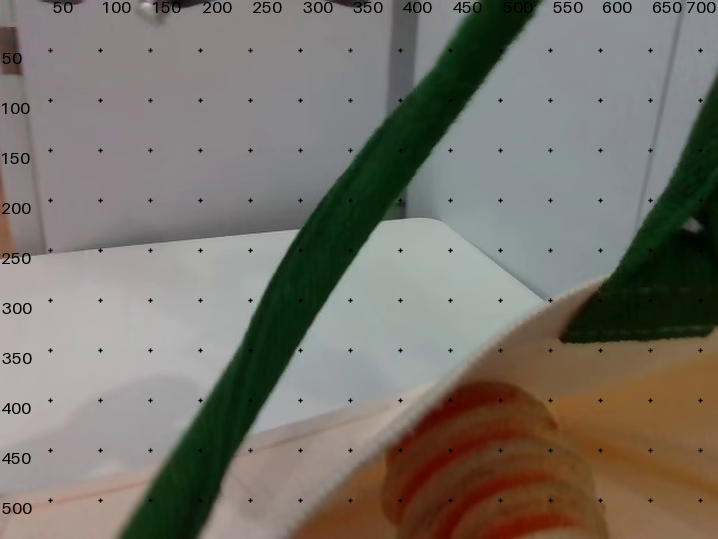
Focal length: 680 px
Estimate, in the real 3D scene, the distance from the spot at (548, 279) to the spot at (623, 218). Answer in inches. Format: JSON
{"answer_in": 4.9}

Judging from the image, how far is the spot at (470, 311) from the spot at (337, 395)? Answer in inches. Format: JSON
{"answer_in": 7.7}

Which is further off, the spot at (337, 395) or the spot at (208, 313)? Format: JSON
{"answer": "spot at (208, 313)"}

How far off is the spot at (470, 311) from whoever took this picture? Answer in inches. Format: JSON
{"answer_in": 26.6}

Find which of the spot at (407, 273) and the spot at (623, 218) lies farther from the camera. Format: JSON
{"answer": "spot at (407, 273)"}

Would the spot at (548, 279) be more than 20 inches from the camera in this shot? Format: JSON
{"answer": true}

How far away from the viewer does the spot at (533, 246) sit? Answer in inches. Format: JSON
{"answer_in": 29.5}

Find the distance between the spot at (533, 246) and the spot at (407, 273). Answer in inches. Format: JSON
{"answer_in": 5.5}

